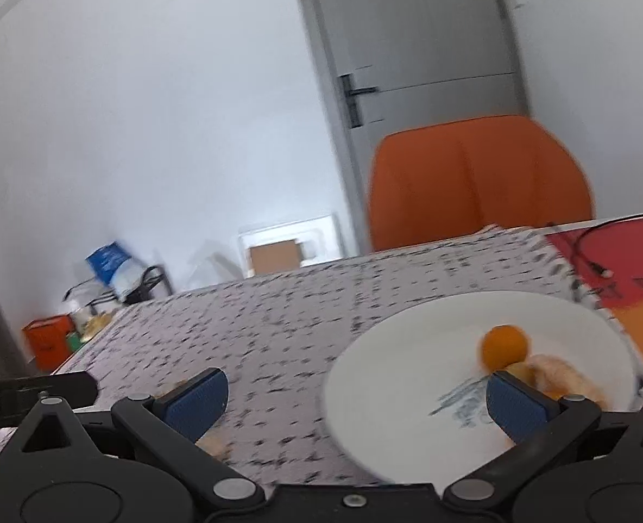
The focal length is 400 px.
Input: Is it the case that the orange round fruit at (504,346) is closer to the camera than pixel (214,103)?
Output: Yes
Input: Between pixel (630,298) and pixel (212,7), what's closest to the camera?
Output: Pixel (630,298)
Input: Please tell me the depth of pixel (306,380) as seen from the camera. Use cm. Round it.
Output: 34 cm
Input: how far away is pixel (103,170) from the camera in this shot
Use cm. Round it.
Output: 188 cm
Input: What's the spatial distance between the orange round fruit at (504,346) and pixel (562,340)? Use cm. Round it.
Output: 5 cm
